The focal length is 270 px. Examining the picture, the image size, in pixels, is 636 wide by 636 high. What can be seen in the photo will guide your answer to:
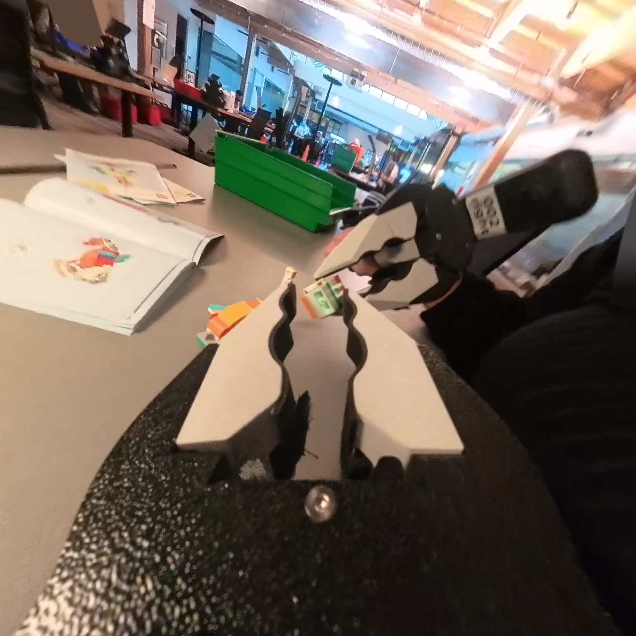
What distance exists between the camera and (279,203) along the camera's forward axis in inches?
22.48

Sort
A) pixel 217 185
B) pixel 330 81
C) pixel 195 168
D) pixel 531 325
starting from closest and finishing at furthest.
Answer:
pixel 531 325
pixel 217 185
pixel 195 168
pixel 330 81

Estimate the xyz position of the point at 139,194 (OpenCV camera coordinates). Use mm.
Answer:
(-267, -185, 399)

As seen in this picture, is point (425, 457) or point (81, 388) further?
point (81, 388)

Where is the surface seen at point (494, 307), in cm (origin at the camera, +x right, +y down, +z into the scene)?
(21.4, -1.3, 32.4)

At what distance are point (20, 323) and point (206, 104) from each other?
15.281 feet

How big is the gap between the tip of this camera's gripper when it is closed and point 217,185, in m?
0.589

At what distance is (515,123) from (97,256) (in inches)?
267.70

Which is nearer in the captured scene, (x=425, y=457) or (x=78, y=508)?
(x=425, y=457)

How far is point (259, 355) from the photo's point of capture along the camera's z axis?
0.089m

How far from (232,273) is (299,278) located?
0.097 metres

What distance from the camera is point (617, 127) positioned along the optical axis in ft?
13.764

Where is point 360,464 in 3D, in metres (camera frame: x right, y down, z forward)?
(0.029, 0.100, 0.182)

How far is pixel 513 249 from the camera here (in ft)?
2.558

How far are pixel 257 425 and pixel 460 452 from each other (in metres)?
0.049

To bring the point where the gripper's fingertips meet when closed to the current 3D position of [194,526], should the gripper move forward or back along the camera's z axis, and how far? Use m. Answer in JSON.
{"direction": "back", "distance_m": 0.106}

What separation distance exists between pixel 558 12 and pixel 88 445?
643.5 centimetres

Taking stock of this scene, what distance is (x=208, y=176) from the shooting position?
2.095 feet

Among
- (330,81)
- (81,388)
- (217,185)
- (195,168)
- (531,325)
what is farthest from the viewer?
(330,81)

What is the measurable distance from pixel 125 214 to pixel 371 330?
1.077 ft

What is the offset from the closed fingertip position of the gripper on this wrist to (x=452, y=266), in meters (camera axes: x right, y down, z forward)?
(0.113, -0.029, 0.073)

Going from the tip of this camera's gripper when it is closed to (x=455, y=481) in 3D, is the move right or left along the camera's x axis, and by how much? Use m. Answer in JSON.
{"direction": "right", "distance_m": 0.029}

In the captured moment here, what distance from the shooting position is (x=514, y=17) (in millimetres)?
3456

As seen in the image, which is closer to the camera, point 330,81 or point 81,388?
point 81,388

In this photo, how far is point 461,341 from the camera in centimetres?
33.7

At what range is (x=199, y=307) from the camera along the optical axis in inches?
9.81

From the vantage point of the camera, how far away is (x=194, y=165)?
26.67 inches
